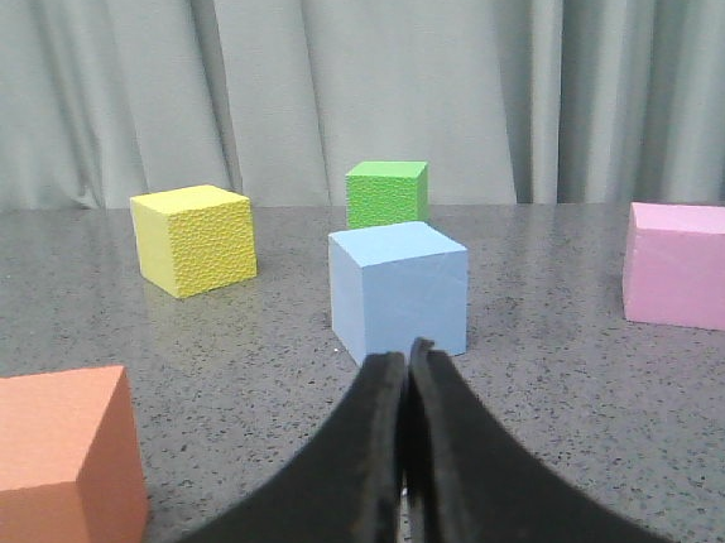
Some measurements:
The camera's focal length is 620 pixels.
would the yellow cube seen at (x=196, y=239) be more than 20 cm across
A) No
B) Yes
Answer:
A
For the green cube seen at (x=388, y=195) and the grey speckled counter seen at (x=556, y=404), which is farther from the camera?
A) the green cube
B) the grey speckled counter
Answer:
A
